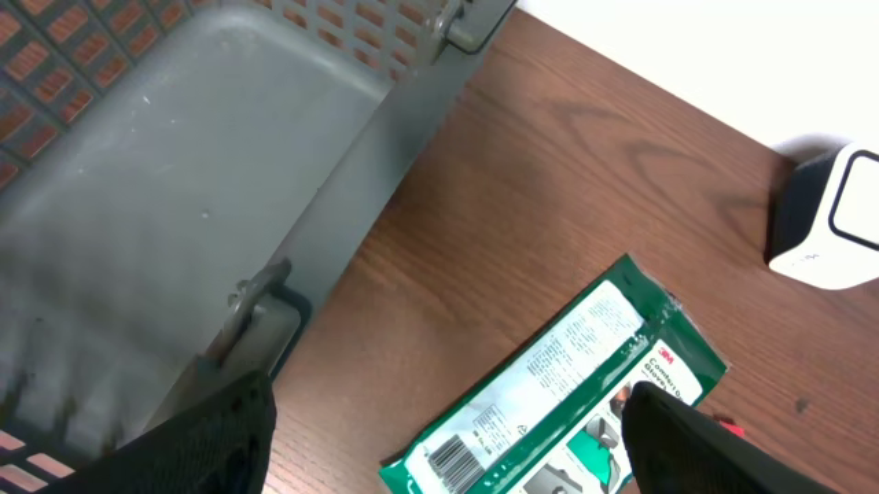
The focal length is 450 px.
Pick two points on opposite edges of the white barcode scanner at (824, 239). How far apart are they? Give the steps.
Physical span ≈ 13.4 cm
Edge pixels: (824, 155), (824, 287)
Span in the image = 287 − 155 = 132 px
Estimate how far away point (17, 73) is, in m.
0.290
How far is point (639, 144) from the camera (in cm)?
48.0
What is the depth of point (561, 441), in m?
0.356
